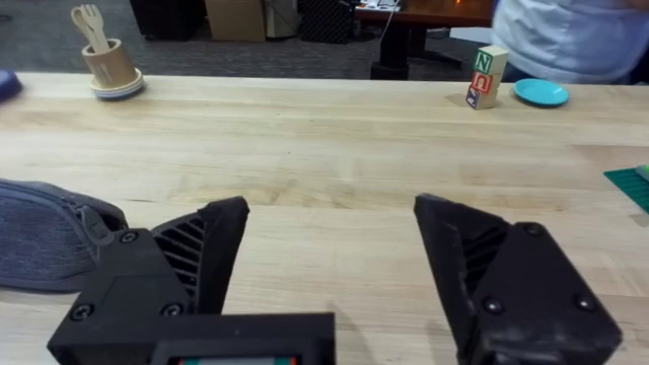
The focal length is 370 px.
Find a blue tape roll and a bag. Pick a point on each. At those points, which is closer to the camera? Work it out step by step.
Blue tape roll: pixel (10, 84), depth ≈ 59.9 cm
Bag: pixel (57, 222), depth ≈ 29.8 cm
Comparison: 29.8 < 59.9
Closer: bag
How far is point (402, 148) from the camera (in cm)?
48.4
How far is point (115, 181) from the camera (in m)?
0.439
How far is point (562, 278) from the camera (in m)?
0.116
